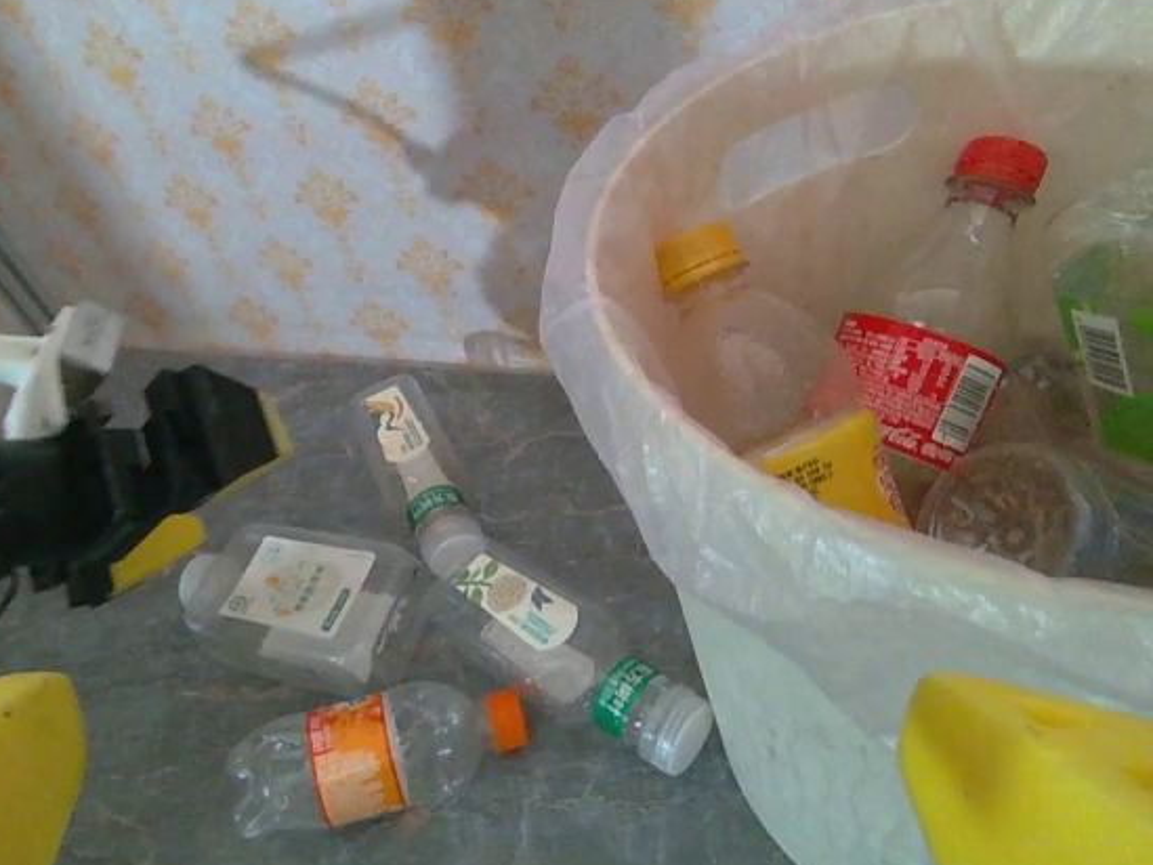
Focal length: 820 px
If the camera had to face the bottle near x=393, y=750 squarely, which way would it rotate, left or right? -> left
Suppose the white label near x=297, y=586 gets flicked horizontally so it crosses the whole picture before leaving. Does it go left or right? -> right
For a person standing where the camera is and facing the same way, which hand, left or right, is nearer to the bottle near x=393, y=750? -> left
